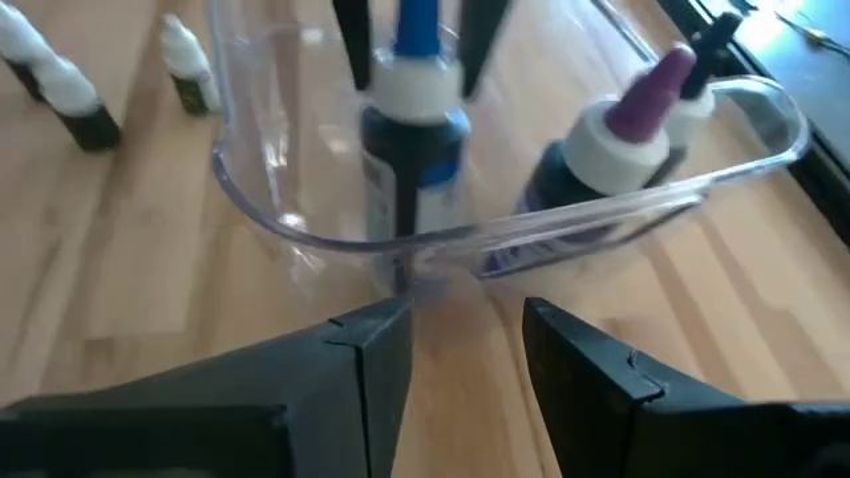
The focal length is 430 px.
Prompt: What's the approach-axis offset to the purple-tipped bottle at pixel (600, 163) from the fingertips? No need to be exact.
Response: 3 cm

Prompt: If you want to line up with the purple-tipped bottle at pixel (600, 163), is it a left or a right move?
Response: right

